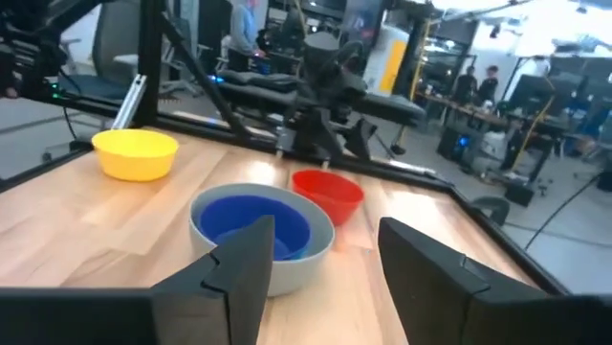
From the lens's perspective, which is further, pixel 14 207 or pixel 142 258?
pixel 14 207

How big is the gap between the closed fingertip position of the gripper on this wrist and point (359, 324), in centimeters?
24.3

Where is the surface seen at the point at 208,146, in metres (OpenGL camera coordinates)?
(-0.202, 0.061, -0.665)

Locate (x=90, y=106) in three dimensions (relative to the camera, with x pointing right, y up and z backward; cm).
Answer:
(-47.7, 15.2, -68.8)

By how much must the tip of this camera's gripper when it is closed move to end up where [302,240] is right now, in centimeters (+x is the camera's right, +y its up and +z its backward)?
(-1.1, -5.4, -23.8)

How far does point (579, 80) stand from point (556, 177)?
1.346m

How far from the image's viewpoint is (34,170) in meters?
0.424

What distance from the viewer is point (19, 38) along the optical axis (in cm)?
61.5

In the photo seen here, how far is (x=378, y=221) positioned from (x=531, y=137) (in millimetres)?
4286

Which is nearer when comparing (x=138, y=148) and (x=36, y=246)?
(x=36, y=246)

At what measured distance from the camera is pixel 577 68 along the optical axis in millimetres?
3832

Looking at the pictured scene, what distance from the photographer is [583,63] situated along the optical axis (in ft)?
12.407

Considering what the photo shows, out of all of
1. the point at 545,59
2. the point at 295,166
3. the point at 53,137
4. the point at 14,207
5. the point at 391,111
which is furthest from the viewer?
the point at 545,59

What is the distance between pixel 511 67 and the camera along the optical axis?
4021 millimetres

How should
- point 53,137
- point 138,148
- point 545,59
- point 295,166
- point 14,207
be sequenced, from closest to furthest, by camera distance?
1. point 14,207
2. point 138,148
3. point 295,166
4. point 53,137
5. point 545,59

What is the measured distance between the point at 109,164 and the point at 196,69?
0.312 m

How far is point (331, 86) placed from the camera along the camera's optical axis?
552 mm

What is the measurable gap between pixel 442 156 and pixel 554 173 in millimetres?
1530

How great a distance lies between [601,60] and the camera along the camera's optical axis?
3683mm

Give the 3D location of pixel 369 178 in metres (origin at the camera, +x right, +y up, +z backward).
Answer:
(0.153, -0.009, -0.718)

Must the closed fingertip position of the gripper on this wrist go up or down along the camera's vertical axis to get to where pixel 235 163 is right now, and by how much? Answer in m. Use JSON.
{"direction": "up", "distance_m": 0.041}

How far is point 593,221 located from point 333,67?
4636 mm

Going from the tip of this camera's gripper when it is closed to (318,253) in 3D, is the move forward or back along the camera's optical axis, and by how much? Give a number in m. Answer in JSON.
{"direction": "forward", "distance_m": 0.196}

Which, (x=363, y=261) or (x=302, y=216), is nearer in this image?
(x=302, y=216)

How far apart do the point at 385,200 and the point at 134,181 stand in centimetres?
44.7

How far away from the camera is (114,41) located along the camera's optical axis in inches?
82.78

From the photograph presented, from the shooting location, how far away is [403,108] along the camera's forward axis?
1045 millimetres
